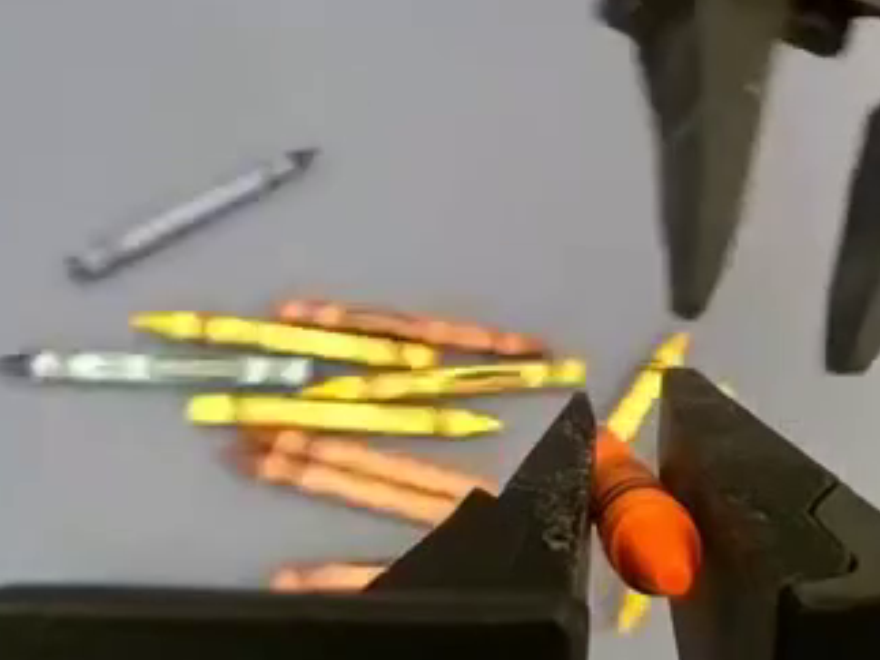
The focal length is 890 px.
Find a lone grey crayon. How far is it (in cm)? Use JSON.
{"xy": [194, 208], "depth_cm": 29.4}
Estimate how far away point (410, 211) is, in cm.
32.2
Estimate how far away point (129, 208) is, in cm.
29.5
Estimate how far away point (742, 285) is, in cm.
34.1
